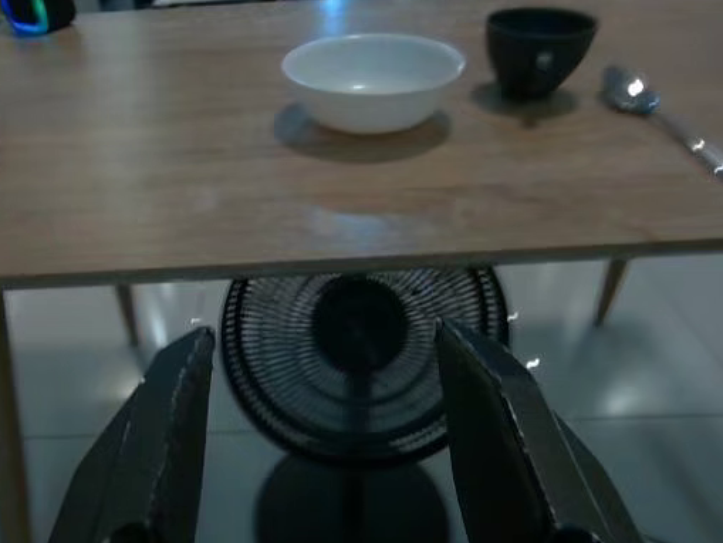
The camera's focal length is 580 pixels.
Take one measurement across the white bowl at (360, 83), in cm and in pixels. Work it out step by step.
Real size ~ 13.0 cm
Edge pixels: (290, 83), (449, 83)
Apparent size = 449 - 290 = 159 px
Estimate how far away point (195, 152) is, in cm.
52.4
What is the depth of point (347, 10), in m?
0.887
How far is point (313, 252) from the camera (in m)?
0.388
